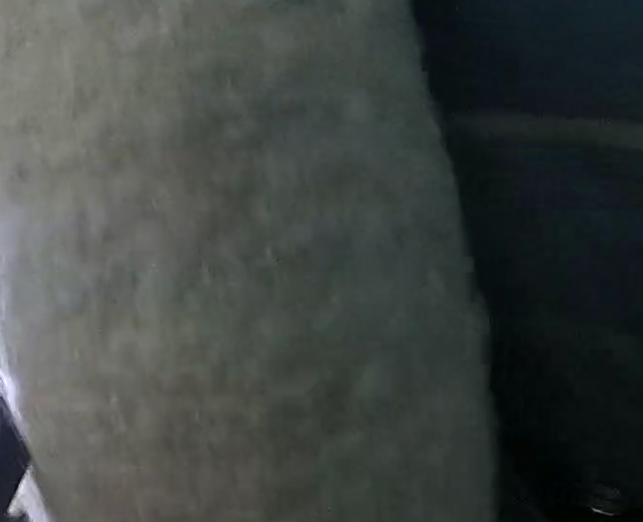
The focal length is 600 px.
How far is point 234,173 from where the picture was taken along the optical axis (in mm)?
68

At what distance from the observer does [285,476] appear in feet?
0.240

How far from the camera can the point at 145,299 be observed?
70 mm

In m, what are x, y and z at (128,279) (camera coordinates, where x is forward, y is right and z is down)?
(0.070, -0.023, 0.002)

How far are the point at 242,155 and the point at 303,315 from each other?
0.020m

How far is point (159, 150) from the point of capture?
0.067m

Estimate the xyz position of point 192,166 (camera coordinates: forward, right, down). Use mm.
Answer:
(67, -15, -11)

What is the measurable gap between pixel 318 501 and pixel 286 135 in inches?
1.83

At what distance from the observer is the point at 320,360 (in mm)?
73

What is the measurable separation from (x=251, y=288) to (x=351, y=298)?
1.3 cm

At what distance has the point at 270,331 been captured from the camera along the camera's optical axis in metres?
0.071

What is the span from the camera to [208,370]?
7.0cm

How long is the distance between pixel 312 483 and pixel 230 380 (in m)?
0.018

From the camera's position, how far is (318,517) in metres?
0.075

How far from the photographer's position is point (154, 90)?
65mm

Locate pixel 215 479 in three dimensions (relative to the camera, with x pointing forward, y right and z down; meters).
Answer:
(0.072, -0.013, 0.028)
